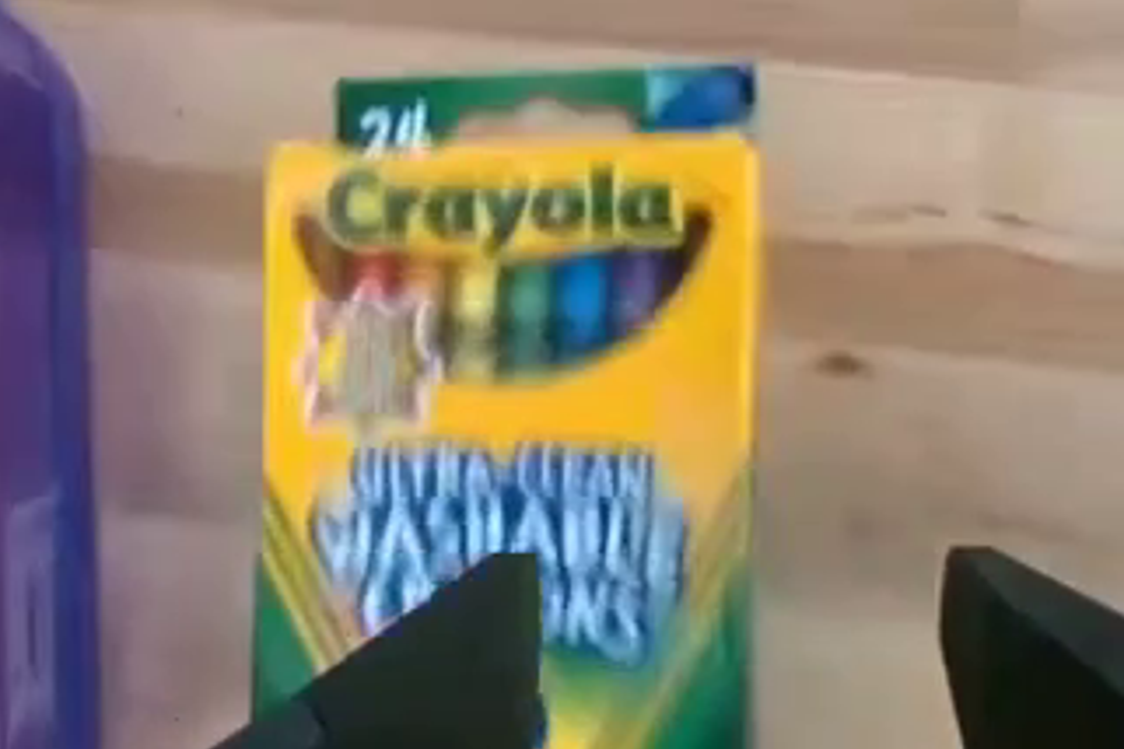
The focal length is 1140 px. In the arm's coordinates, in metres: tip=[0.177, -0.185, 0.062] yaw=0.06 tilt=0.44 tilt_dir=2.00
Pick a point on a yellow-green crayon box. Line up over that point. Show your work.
Yellow-green crayon box: at (512, 281)
Going straight down, the gripper lands at: (794, 535)
Error right in the image ≈ -0.037 m
Error up in the image ≈ 0.037 m
Image right, in the arm's axes = (cos(yaw), sin(yaw)) = (cos(0.06), sin(0.06)) = (0.998, 0.060)
Image up, in the arm's axes = (-sin(yaw), cos(yaw)) = (-0.060, 0.998)
Move = error right × image right + error up × image up = -0.037 × (0.998, 0.060) + 0.037 × (-0.060, 0.998) = (-0.039, 0.035) m
New position = tip + move = (0.177, -0.185) + (-0.039, 0.035) = (0.138, -0.150) m
Distance to move = √((-0.039)² + 0.035²) = 0.052 m
Lined up before the move (within 0.02 m)? 0.052 ≥ 0.02, so no
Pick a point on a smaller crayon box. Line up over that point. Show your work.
Smaller crayon box: at (411, 113)
Going straight down, the gripper lands at: (794, 535)
Error right in the image ≈ -0.052 m
Error up in the image ≈ 0.062 m
Image right, in the arm's axes = (cos(yaw), sin(yaw)) = (cos(0.06), sin(0.06)) = (0.998, 0.060)
Image up, in the arm's axes = (-sin(yaw), cos(yaw)) = (-0.060, 0.998)
Move = error right × image right + error up × image up = -0.052 × (0.998, 0.060) + 0.062 × (-0.060, 0.998) = (-0.056, 0.059) m
New position = tip + move = (0.177, -0.185) + (-0.056, 0.059) = (0.121, -0.126) m
Distance to move = √((-0.056)² + 0.059²) = 0.081 m
Lined up before the move (within 0.02 m)? 0.081 ≥ 0.02, so no
